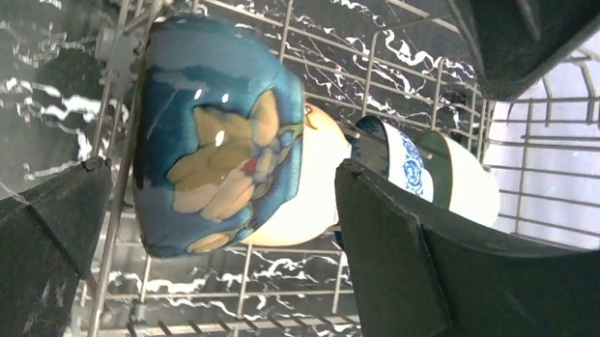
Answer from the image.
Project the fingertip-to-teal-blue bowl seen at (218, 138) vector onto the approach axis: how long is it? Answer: About 14 millimetres.
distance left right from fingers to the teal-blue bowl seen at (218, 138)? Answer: Just about 1 millimetre left.
